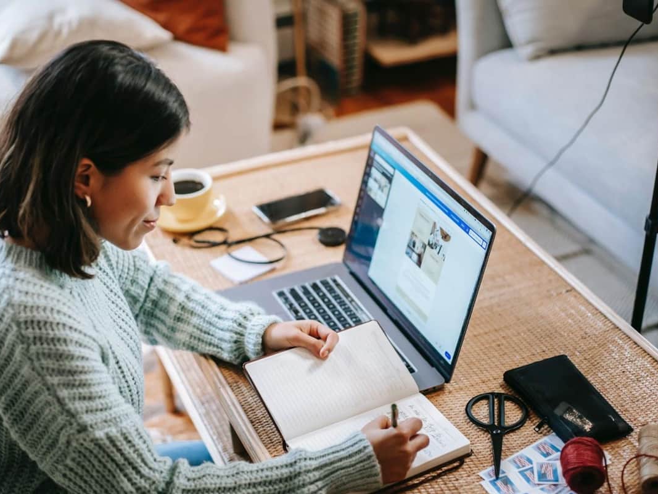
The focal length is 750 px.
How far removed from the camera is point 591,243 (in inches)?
82.3

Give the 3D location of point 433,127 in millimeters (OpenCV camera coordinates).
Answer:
(378, -433, 2721)

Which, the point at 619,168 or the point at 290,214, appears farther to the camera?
the point at 619,168

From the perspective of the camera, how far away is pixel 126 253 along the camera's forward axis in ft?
3.44

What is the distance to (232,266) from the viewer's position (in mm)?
1249

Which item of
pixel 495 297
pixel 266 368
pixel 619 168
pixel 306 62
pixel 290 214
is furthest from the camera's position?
pixel 306 62

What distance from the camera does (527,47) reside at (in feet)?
6.69

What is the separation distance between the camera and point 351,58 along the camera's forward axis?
2977 mm

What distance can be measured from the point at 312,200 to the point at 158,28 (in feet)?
2.92

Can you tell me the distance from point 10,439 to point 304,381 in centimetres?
34

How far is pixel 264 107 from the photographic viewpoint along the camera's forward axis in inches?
86.3

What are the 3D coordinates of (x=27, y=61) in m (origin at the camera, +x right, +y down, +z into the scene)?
(-0.73, -0.45, 1.82)

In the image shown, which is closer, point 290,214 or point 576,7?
point 290,214

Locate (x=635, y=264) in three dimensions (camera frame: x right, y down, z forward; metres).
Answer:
(0.70, 0.04, 1.72)

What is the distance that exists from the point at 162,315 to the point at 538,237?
1335 mm

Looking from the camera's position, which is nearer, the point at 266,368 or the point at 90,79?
the point at 90,79

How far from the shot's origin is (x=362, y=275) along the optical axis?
1.19 meters

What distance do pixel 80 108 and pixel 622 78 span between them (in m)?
1.55

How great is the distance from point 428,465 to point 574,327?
0.36m

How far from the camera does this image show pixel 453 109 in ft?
9.61

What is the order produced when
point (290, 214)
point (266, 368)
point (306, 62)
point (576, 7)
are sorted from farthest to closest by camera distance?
point (306, 62)
point (576, 7)
point (290, 214)
point (266, 368)

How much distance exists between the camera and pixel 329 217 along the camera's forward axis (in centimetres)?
138

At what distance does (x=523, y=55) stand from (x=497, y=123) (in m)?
0.20
